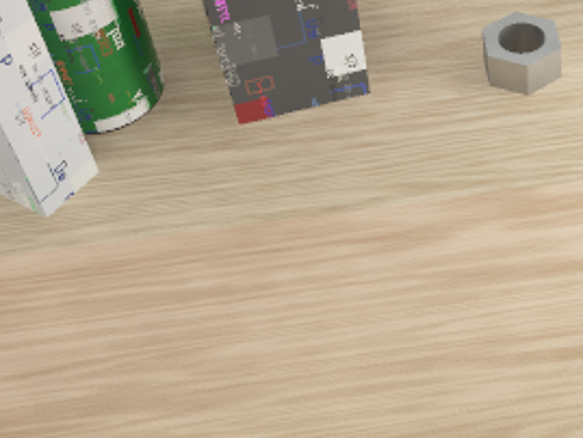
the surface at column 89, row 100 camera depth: 601 mm.
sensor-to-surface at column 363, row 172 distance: 575 mm.
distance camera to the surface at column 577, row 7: 636 mm.
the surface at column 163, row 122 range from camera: 621 mm.
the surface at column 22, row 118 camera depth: 550 mm.
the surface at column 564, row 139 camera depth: 569 mm.
